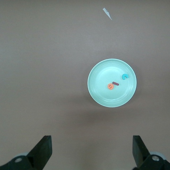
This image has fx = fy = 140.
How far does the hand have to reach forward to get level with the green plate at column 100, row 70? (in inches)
About 16.1 in, forward only.

